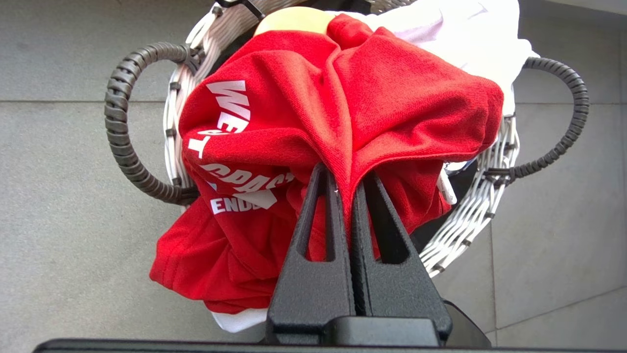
<question>Which is more close to camera, pixel (173, 134) or pixel (535, 95)?
(A) pixel (173, 134) (B) pixel (535, 95)</question>
<answer>A</answer>
<question>Let me know the depth of pixel (532, 141).
(A) 54.4 cm (B) 87.0 cm</question>
<answer>B</answer>
<question>What's nearer the camera in this picture, pixel (47, 309) or pixel (227, 281)?
(A) pixel (47, 309) (B) pixel (227, 281)</question>
<answer>B</answer>
<question>Relative to the camera, is pixel (565, 296) farther off than pixel (445, 285)?
(A) No (B) Yes</question>
<answer>B</answer>
<question>Estimate the real-world distance between pixel (173, 134) and pixel (535, 95).
(A) 54.1 cm (B) 170.7 cm (C) 96.1 cm (D) 303.2 cm</question>
<answer>C</answer>
